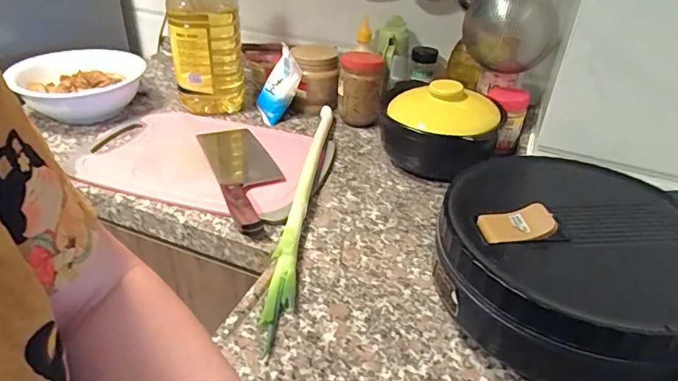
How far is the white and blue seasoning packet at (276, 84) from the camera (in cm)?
96.5
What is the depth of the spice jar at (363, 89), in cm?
91.1
